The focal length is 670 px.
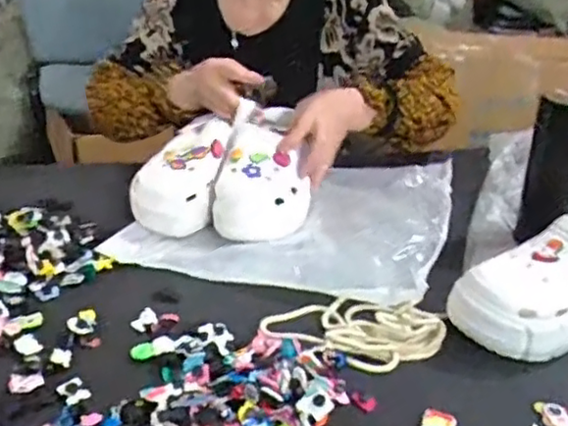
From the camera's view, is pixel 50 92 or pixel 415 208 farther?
pixel 50 92

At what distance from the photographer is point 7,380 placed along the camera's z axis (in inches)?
24.85

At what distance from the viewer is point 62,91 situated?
7.311ft

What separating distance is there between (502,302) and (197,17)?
0.738m

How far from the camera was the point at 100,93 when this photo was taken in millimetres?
1101

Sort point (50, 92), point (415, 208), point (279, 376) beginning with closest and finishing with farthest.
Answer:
point (279, 376), point (415, 208), point (50, 92)

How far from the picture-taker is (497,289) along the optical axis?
63.8 cm

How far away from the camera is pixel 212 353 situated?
65.6 centimetres

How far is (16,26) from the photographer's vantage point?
2542 mm

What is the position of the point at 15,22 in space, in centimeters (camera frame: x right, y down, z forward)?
(-101.1, -71.9, 256.7)

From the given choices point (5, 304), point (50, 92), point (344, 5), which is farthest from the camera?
point (50, 92)

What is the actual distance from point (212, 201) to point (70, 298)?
0.208 meters

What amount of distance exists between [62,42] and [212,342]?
2.076 m

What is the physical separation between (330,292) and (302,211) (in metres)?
0.156

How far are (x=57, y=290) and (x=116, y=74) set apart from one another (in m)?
0.460

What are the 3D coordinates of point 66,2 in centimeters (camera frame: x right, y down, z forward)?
(-77.9, -75.4, 243.1)

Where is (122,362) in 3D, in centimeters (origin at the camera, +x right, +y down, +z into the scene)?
(-15.7, 14.6, 65.8)

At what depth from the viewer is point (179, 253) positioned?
32.61 inches

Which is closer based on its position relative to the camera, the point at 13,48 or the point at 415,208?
the point at 415,208

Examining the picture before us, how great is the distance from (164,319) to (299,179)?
275 mm

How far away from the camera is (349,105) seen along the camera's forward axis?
3.022ft

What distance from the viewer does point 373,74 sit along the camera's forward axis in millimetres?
1086
